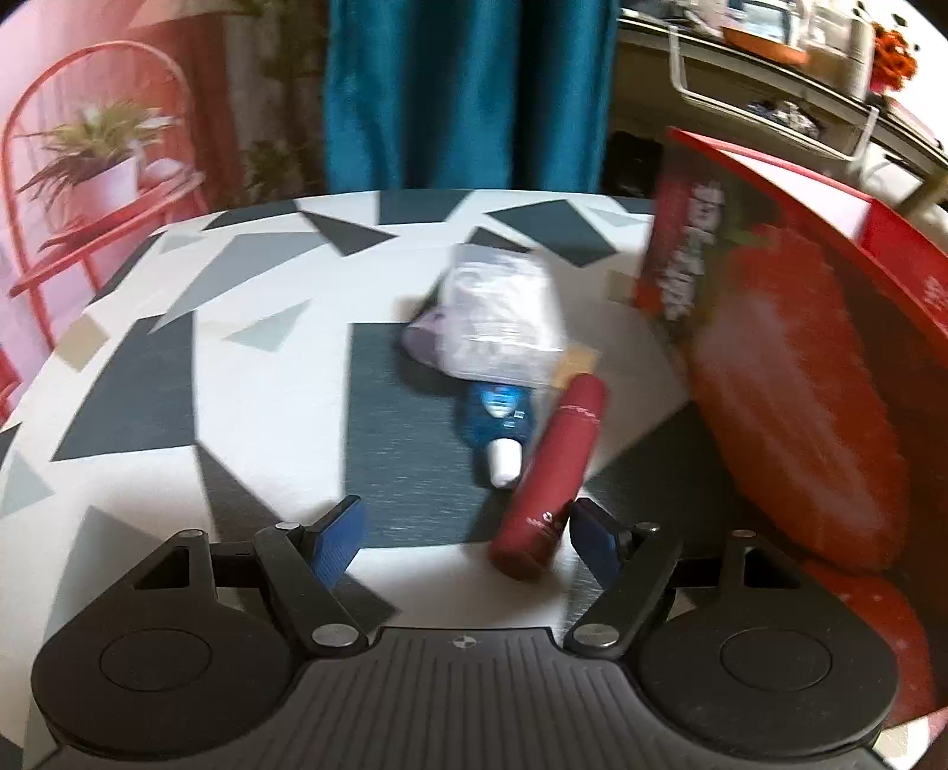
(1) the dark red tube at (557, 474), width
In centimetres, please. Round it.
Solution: 2cm
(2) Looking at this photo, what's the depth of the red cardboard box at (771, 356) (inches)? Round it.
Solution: 6in
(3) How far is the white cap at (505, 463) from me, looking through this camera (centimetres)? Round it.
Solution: 18cm
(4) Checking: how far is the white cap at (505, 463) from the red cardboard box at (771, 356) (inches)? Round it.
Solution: 5in
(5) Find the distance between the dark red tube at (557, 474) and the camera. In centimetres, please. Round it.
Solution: 16cm
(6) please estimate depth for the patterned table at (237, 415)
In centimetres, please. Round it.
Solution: 20cm
